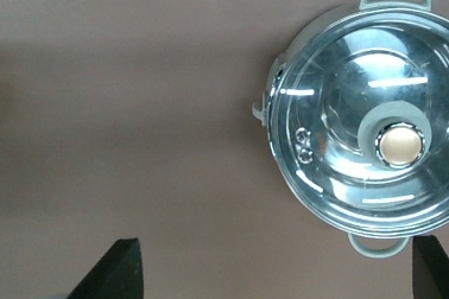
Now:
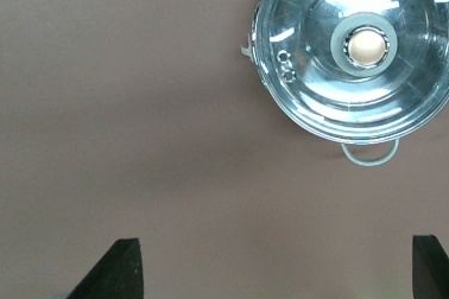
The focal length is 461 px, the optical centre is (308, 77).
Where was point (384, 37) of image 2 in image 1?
[421, 137]
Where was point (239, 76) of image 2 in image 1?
[243, 127]
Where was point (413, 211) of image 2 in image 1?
[404, 293]
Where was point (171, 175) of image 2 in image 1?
[151, 221]
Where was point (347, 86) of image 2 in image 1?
[359, 159]
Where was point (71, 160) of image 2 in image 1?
[41, 191]
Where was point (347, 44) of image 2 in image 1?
[379, 138]
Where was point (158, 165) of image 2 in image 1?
[138, 209]
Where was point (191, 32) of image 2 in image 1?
[197, 73]
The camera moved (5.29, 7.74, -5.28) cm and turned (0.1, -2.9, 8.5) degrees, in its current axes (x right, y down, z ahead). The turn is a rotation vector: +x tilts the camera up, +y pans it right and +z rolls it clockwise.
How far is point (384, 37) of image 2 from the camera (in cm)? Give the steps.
Match in image 1: (421, 137)
Lens distortion: small
Without the rotation = (421, 137) rotated by (-0.1, 2.9, -8.5) degrees = (454, 119)
Shift in y = 119 - 37 = 82 px
Pixels from centre = 119 - 77 = 42 px
Depth = (focal length · move down - pixels from centre · move ahead) / shift = (461 · 7.74 - 42 · (-5.28)) / 82 = (3568.14 - (-221.76)) / 82 = 3789.9 / 82 = 46.2 cm
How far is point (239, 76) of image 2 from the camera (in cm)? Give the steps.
Match in image 1: (243, 127)
Lens distortion: small
Without the rotation = (243, 127) rotated by (-0.1, 2.9, -8.5) degrees = (275, 135)
Shift in y = 135 - 76 = 59 px
Pixels from centre = 135 - 77 = 58 px
Depth = (focal length · move down - pixels from centre · move ahead) / shift = (461 · 7.74 - 58 · (-5.28)) / 59 = (3568.14 - (-306.24)) / 59 = 3874.38 / 59 = 65.7 cm
